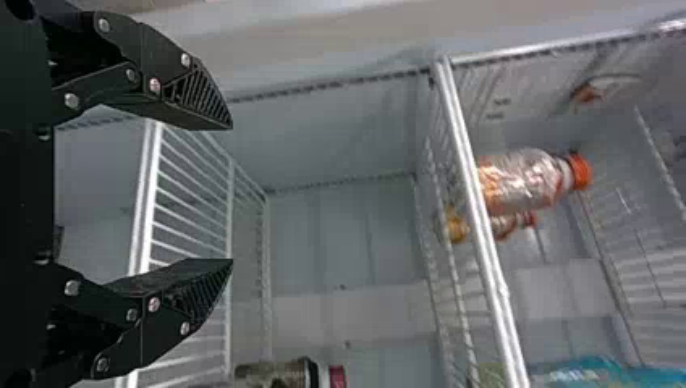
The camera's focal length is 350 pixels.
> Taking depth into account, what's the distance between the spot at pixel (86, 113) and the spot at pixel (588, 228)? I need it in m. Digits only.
0.746
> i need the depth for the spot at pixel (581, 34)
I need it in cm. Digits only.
35.2
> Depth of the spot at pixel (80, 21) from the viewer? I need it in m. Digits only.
0.107
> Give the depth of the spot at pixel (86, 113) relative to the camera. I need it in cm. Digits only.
39.0
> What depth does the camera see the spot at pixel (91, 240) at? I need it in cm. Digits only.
69.0
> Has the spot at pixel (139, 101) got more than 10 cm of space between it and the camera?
Yes.
